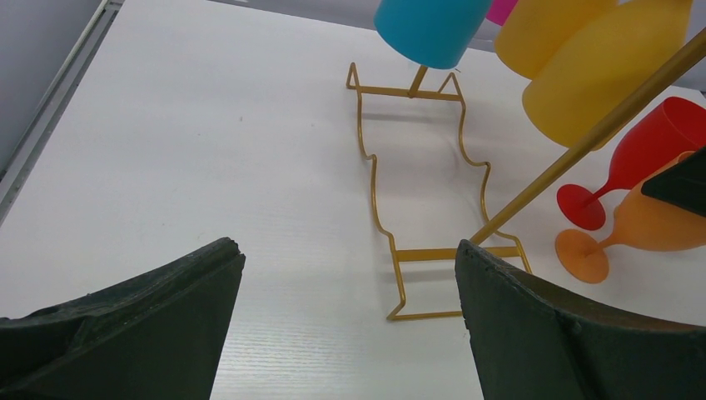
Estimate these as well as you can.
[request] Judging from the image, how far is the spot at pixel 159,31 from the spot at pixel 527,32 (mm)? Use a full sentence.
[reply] The distance separating the spot at pixel 159,31 and the spot at pixel 527,32 is roughly 485mm.
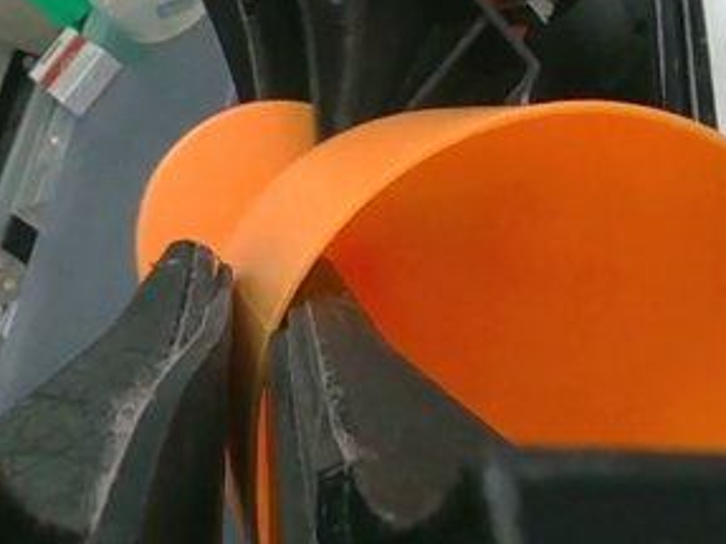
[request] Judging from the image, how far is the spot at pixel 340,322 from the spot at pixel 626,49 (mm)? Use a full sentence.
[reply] The distance separating the spot at pixel 340,322 and the spot at pixel 626,49 is roughly 469mm.
